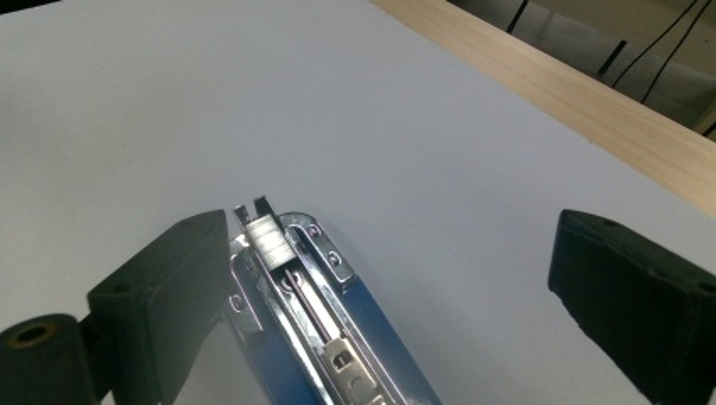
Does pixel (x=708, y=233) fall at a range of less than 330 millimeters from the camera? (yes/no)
Yes
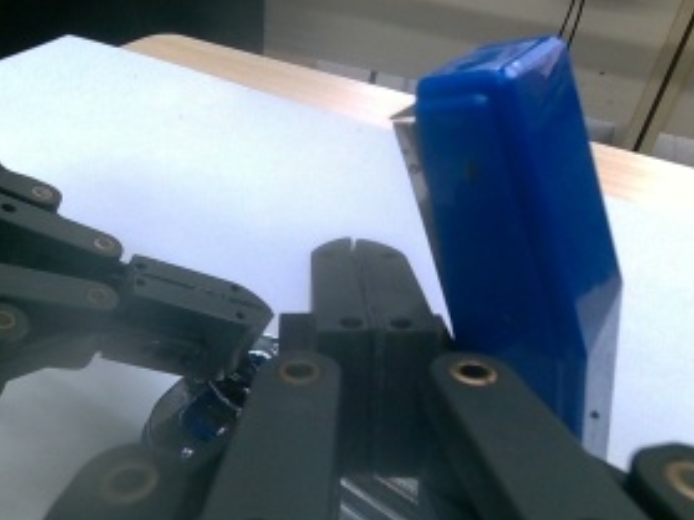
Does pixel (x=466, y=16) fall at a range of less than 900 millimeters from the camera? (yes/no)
No
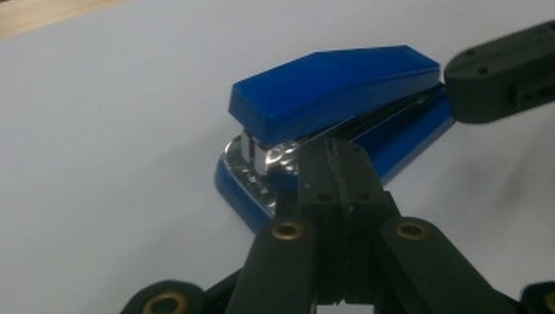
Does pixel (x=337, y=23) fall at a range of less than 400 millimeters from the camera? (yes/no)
Yes
